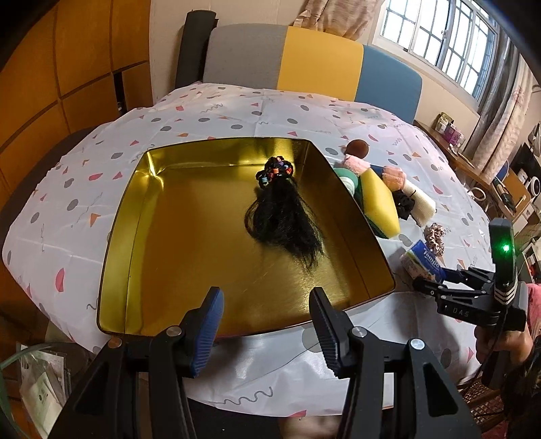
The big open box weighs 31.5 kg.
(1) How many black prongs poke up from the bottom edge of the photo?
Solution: Two
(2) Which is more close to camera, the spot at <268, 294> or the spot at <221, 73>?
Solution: spot at <268, 294>
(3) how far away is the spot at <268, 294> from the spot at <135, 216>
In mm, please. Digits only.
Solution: 199
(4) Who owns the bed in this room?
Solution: Can't tell from the photo
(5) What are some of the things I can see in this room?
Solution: Bed, big open box, patterned sheet, curtains, window
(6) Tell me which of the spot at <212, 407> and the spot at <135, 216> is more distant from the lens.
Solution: spot at <135, 216>
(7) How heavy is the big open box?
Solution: 31.5 kg
